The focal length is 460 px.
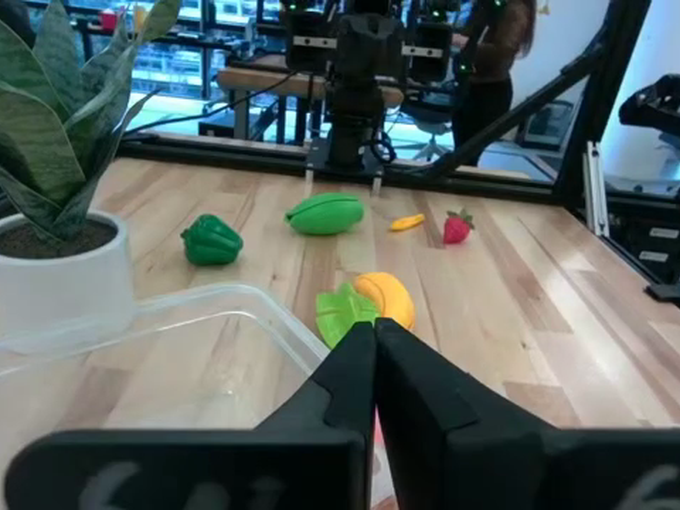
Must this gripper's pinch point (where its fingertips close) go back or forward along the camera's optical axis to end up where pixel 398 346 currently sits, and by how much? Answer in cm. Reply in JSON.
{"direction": "back", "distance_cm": 2.1}

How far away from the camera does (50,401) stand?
0.277m

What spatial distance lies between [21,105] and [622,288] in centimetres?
56.3

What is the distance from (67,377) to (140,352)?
0.160ft

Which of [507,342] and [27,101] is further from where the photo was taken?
[507,342]

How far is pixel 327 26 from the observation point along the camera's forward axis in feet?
1.784

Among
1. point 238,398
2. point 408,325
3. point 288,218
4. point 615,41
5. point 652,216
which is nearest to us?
point 238,398

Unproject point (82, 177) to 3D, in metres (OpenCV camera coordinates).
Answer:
(-0.161, -0.048, 0.282)

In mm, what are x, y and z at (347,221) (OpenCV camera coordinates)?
(9, -39, 541)

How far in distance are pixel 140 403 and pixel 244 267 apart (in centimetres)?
19.2

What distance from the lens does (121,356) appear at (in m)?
0.321

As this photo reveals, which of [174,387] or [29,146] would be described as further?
[174,387]

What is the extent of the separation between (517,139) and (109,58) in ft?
19.075

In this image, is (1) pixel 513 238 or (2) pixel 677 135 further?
(2) pixel 677 135

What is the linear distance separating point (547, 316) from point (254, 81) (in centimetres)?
179.8

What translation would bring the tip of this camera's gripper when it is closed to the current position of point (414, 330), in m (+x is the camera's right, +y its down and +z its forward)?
(0.055, 0.044, 0.281)

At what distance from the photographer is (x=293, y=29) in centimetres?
51.6

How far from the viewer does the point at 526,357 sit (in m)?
0.377

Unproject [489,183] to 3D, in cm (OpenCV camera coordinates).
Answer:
(24.5, -11.7, 76.0)

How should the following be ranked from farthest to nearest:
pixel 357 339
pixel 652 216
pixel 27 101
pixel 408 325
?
pixel 652 216, pixel 408 325, pixel 27 101, pixel 357 339

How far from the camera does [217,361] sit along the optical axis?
327mm

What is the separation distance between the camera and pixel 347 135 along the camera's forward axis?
2.319 ft

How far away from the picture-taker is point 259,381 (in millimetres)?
315

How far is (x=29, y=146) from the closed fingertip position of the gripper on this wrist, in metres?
0.242

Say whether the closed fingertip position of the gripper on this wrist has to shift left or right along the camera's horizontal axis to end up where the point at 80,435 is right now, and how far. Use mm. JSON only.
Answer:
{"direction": "left", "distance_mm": 28}

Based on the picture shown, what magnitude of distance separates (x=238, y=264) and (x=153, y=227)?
4.96 inches

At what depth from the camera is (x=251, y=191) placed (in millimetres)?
652
